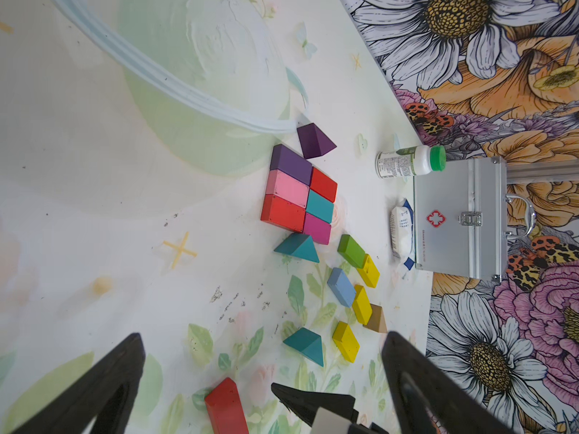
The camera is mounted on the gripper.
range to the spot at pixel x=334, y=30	391 millimeters
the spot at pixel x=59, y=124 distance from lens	150 millimeters
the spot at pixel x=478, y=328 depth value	753 millimeters
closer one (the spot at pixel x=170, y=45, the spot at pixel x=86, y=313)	the spot at pixel x=86, y=313
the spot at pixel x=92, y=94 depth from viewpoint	163 millimeters
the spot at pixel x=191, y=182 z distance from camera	221 millimeters
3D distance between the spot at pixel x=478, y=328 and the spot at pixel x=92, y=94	972 millimeters
